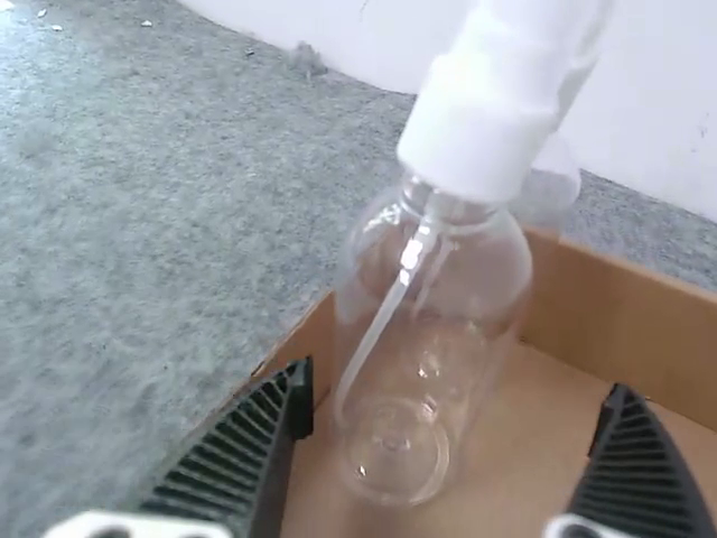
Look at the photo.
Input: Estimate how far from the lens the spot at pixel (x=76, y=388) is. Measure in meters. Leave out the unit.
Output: 0.175
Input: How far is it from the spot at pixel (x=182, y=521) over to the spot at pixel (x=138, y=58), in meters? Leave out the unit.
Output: 0.394
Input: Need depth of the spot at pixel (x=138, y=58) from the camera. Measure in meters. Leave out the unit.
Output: 0.384
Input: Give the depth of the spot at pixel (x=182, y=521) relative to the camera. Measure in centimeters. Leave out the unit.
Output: 7.6
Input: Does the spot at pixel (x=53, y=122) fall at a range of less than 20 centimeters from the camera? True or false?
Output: false
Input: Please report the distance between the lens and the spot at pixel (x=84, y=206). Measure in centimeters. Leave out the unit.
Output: 24.9
